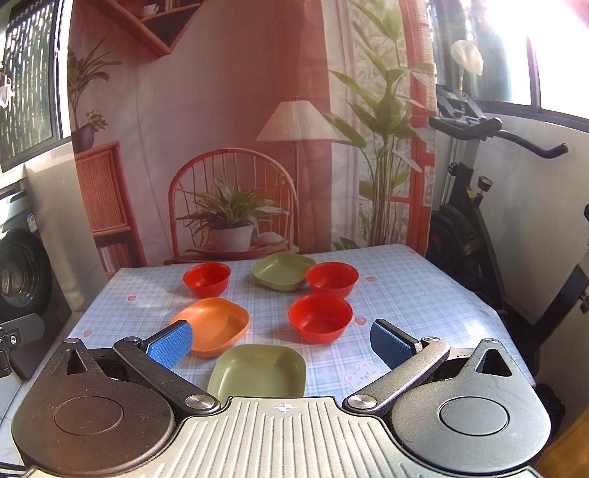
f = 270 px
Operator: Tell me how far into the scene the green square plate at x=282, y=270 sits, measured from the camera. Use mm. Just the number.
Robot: 729
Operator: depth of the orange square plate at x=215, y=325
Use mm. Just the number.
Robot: 549
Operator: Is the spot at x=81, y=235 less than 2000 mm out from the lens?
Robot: Yes
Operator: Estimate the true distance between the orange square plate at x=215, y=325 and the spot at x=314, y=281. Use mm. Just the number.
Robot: 246
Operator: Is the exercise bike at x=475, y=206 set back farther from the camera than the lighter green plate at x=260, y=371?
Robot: Yes
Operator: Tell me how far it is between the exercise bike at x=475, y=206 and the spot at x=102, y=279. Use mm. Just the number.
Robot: 1816
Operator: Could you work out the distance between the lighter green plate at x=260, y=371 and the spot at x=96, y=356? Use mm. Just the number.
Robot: 391
